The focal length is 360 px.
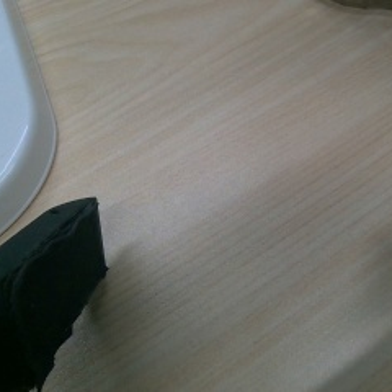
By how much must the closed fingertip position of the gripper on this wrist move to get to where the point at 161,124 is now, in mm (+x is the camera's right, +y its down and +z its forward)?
(-33, -32, 14)

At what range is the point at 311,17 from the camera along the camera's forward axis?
0.472ft

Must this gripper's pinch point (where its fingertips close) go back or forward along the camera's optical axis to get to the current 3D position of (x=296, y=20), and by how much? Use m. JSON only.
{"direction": "forward", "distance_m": 0.032}

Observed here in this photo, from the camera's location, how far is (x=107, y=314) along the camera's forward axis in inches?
3.91

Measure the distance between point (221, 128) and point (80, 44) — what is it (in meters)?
0.071

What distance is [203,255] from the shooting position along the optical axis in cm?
10.4

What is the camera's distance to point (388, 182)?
4.24 inches

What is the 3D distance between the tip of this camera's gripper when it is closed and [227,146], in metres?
0.028

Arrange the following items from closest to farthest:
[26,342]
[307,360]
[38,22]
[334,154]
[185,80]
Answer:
[26,342] < [307,360] < [334,154] < [185,80] < [38,22]

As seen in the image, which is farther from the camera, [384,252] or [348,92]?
[348,92]

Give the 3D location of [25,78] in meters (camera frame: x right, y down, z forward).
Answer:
(-0.057, -0.040, 0.126)

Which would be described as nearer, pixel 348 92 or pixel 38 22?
pixel 348 92

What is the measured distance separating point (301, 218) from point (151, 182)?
49 mm

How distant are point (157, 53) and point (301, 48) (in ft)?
0.187

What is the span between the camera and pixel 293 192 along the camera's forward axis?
11.0 cm

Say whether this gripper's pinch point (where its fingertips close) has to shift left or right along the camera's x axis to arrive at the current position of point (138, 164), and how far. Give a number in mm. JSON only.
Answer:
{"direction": "left", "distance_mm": 40}

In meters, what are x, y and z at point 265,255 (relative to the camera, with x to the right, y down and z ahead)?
(0.020, 0.017, 0.102)

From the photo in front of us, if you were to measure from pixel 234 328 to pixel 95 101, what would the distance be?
9.3cm

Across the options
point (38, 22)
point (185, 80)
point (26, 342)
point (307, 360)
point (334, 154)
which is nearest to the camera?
point (26, 342)

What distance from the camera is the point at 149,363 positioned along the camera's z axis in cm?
9.3

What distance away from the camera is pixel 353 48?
0.134 m

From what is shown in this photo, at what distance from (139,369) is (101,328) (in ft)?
0.049

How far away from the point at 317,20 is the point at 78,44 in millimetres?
98

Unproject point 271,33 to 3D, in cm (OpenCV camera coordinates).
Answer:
(3.1, -6.6, 14.2)

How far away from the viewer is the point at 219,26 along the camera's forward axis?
146 mm

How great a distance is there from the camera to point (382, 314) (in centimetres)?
9.1

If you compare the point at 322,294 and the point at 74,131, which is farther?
the point at 74,131
